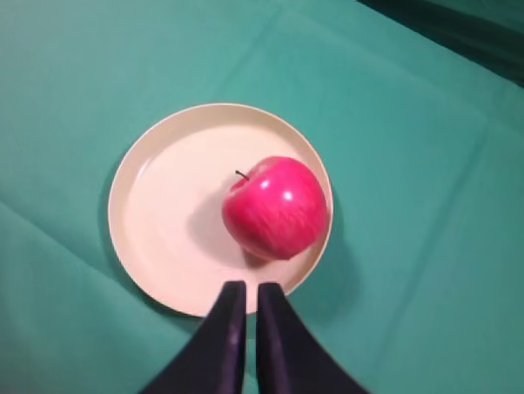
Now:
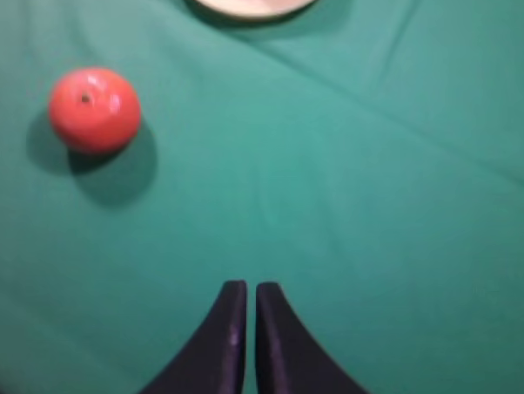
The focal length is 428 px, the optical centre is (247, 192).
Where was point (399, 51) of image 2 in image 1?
[391, 362]
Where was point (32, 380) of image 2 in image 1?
out of view
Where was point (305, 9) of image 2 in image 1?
hidden
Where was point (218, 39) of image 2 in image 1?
[170, 334]
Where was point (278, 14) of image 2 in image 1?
hidden
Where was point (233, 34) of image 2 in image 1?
[188, 327]
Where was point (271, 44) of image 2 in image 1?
hidden
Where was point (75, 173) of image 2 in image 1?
out of view
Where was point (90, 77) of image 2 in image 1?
out of view
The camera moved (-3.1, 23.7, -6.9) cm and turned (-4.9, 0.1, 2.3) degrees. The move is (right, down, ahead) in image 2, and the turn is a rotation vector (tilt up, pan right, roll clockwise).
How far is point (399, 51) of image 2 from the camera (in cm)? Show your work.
Same point in image 1: (391, 362)
Lens distortion: small
Without the rotation = (391, 362) rotated by (4.9, -0.1, -2.3) degrees = (392, 315)
Disparity in y = 315 - 51 = 264 px
Pixels from centre = 315 - 192 = 123 px
Depth = (focal length * move down - pixels from centre * move ahead) / disparity = (428 * 23.7 - 123 * (-6.9)) / 264 = (10143.6 - (-848.7)) / 264 = 10992.3 / 264 = 41.6 cm
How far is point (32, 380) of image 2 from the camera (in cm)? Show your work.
Same point in image 1: out of view, so can't triangulate
Estimated depth ≈ 35.5 cm
